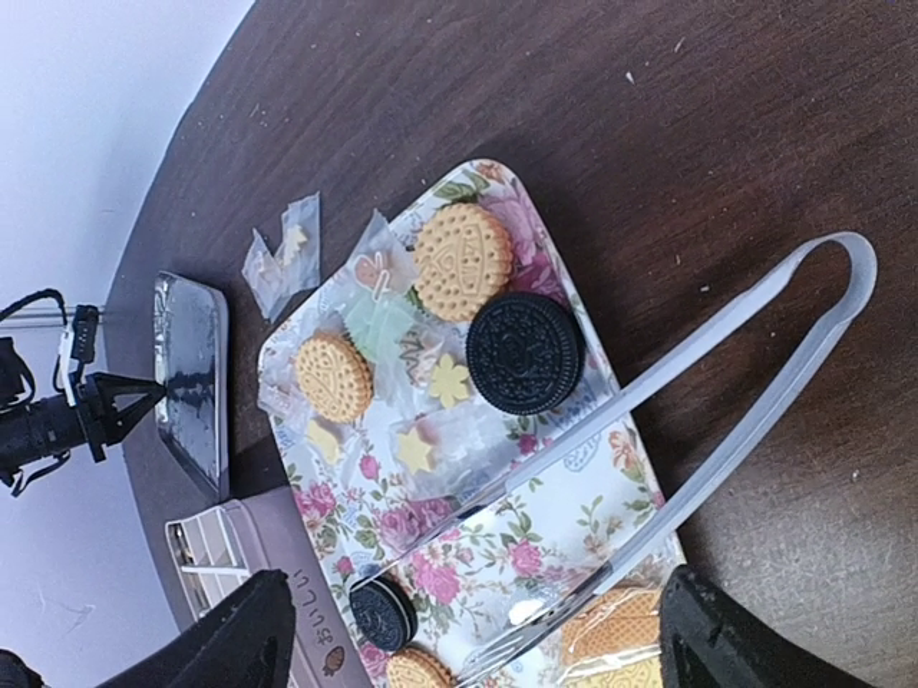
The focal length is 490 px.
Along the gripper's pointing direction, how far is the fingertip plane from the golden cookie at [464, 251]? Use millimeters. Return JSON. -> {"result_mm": 128}
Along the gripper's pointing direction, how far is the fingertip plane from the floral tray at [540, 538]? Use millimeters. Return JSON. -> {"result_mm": 77}
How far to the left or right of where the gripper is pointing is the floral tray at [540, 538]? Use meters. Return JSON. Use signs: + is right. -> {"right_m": 0.028}
